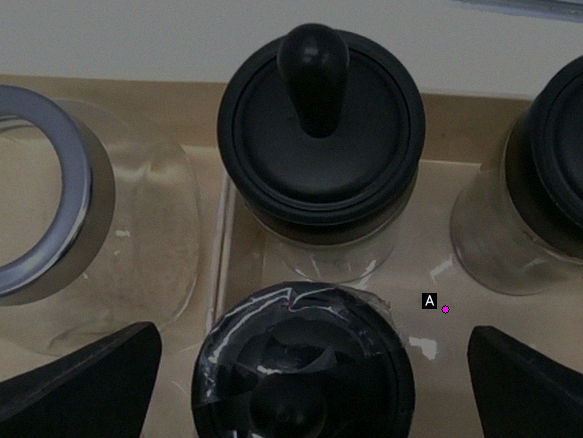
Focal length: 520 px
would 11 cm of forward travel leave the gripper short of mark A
no
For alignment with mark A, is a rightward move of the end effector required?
yes
